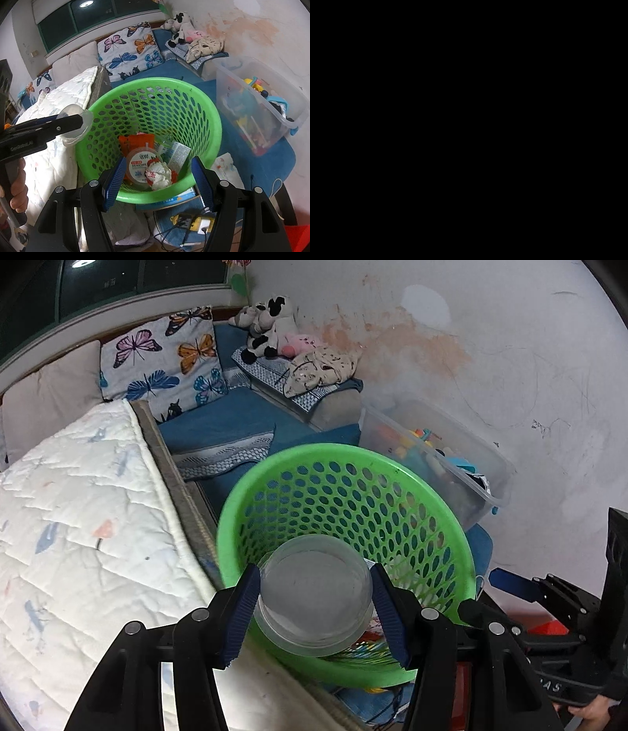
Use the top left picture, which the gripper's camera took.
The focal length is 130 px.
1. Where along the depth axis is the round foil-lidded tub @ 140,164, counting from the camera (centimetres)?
approximately 27.0cm
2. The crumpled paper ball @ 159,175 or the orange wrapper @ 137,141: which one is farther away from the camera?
the orange wrapper
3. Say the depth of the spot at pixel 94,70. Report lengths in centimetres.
approximately 49.6cm
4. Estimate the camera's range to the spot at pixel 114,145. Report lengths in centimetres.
approximately 31.9cm
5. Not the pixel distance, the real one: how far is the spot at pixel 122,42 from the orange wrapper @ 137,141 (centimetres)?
approximately 105.3cm
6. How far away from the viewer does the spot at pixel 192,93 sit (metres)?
approximately 0.256m
